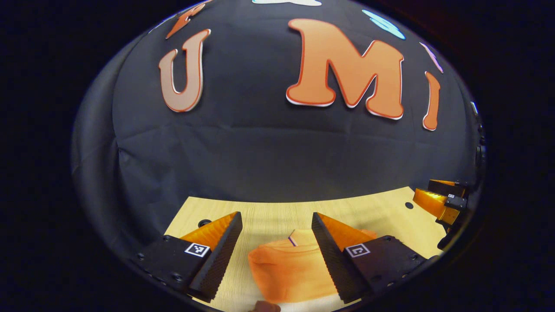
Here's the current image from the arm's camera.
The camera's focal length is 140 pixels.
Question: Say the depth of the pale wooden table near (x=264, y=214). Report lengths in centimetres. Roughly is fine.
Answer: 47

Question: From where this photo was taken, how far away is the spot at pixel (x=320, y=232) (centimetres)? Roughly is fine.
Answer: 11

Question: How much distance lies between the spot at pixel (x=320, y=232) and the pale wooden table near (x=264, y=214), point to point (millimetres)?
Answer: 401

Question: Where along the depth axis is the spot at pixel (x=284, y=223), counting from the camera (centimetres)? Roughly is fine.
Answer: 42

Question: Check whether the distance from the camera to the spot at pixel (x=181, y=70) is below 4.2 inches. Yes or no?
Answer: no

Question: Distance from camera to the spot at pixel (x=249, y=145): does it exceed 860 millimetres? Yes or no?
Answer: no

